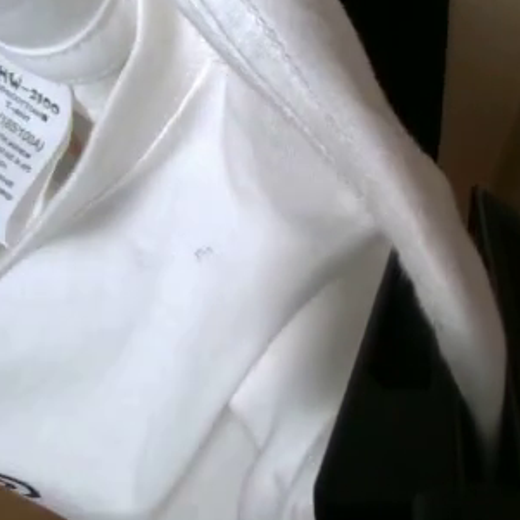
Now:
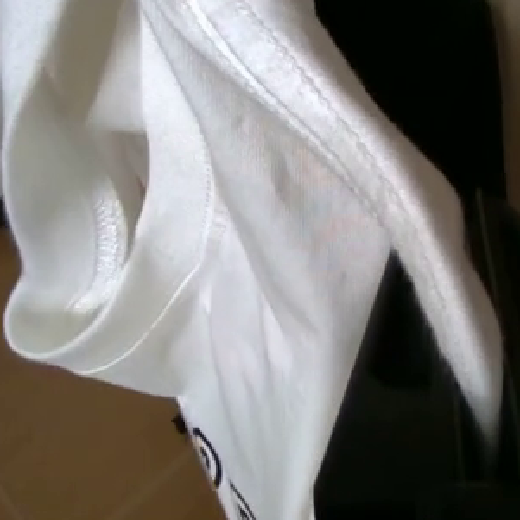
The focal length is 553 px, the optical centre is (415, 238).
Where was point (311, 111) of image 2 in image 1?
moved
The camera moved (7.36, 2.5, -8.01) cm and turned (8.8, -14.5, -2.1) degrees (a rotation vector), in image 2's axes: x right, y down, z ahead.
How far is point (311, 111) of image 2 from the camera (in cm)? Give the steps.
Same point in image 1: it moved, so can't triangulate
Estimated depth ≈ 10.6 cm
